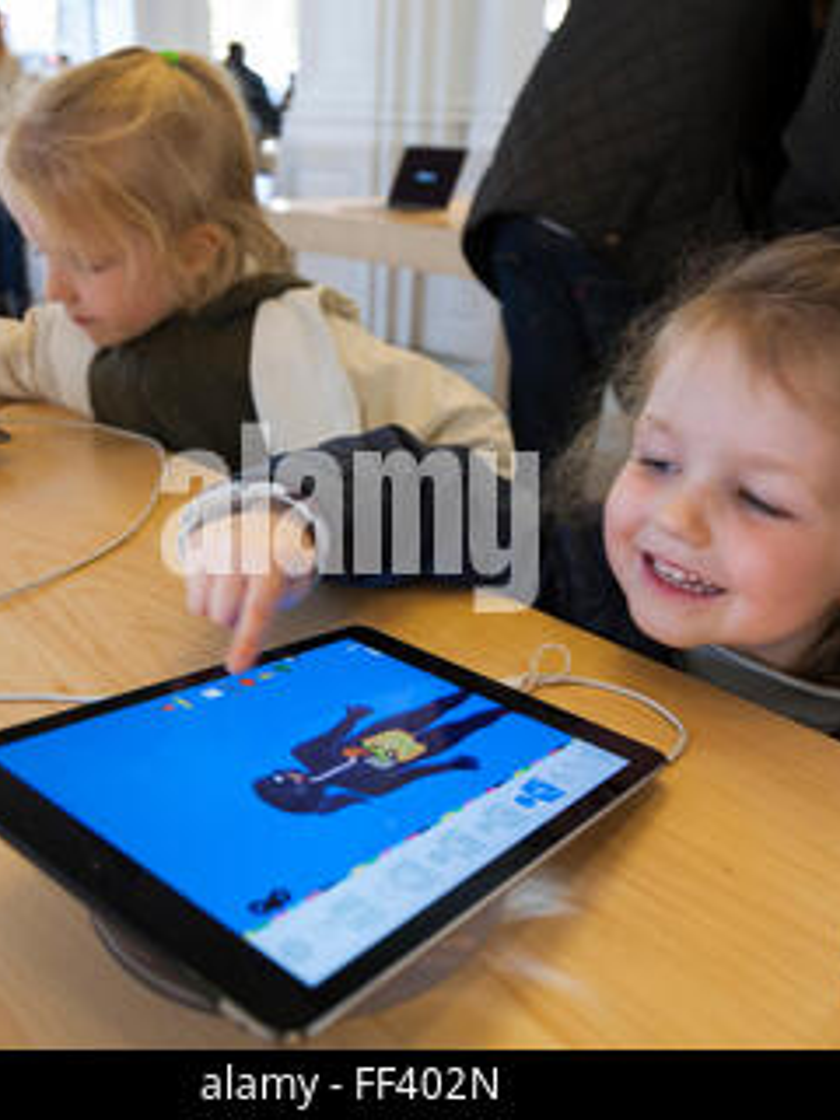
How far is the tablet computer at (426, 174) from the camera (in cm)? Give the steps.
Endpoints: (389, 207), (466, 149)
Real span ≈ 23.1 cm
Apparent span = √((466 − 389)² + (207 − 149)²) = 96 px
Focal length ≈ 990 px
Depth = focal length × real span / apparent span = 990 × 23.1 / 96 = 238.2 cm
